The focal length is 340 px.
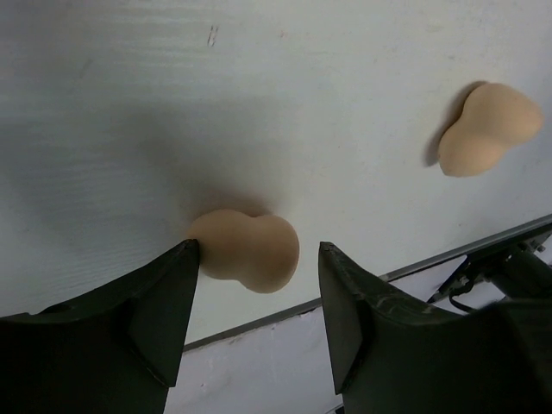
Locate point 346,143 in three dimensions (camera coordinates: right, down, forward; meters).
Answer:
(0.039, -0.034, 0.173)

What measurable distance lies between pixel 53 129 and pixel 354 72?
117 millimetres

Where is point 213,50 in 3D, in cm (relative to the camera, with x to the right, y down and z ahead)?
(-1.9, -5.4, 11.3)

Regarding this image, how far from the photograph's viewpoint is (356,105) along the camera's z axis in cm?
15.9

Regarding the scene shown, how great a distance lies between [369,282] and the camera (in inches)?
3.78

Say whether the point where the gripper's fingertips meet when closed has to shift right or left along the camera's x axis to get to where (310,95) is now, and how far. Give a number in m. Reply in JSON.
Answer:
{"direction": "right", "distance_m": 0.022}

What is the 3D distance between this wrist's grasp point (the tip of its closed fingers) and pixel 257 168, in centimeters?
3.7

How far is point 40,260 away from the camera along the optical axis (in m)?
0.136

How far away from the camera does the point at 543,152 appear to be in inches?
11.77

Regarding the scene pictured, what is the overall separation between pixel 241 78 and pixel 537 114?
0.158 metres

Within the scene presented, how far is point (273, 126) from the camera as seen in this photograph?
0.145m

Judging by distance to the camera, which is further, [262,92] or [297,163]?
[297,163]

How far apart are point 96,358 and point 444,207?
0.282 meters

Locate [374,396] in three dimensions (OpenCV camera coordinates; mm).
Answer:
(23, 40, 73)

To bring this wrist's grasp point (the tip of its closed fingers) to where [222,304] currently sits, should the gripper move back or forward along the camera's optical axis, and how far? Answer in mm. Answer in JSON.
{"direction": "forward", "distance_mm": 73}

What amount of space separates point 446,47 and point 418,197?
0.113 meters

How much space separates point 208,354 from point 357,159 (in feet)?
0.591

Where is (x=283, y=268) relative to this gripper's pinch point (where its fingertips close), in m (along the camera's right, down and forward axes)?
(0.012, 0.010, 0.009)

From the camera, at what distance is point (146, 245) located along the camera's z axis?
157mm

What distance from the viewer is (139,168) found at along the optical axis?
12.9cm

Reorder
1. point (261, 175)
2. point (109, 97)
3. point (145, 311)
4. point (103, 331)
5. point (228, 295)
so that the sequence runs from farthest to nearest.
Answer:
point (228, 295) > point (261, 175) > point (109, 97) > point (145, 311) > point (103, 331)

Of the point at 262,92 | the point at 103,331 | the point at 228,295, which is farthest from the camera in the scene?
the point at 228,295

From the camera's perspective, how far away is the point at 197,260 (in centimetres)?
14.6

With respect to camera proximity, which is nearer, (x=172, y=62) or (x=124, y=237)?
(x=172, y=62)

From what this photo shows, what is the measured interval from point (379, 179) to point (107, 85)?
16.0 cm

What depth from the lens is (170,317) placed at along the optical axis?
10.8 centimetres

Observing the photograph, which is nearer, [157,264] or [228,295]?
[157,264]
